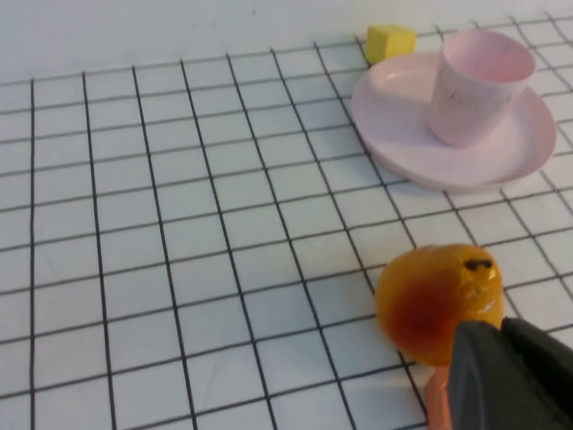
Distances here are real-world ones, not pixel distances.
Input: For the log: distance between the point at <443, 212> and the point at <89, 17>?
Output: 378 mm.
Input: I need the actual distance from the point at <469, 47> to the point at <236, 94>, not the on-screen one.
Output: 230 mm.
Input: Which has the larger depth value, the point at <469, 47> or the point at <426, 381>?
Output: The point at <469, 47>.
